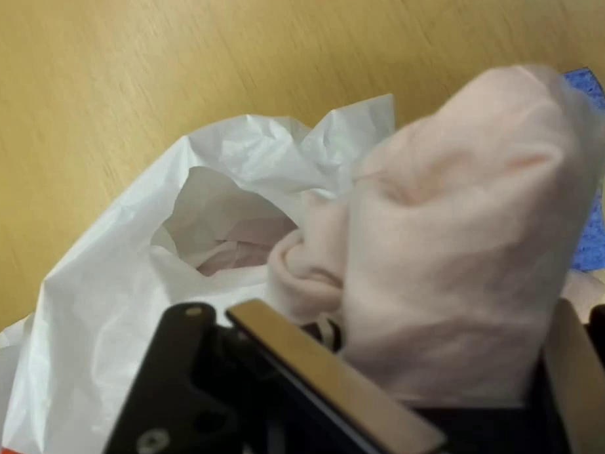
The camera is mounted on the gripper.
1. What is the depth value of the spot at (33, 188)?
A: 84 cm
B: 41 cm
B
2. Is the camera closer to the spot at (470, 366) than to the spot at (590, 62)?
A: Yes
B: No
A
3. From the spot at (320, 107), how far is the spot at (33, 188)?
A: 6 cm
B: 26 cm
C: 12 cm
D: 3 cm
B
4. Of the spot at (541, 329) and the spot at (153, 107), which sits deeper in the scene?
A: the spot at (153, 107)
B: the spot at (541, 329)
A
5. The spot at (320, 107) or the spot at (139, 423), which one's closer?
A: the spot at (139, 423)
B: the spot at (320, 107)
A
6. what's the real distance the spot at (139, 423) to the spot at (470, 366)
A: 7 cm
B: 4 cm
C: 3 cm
A
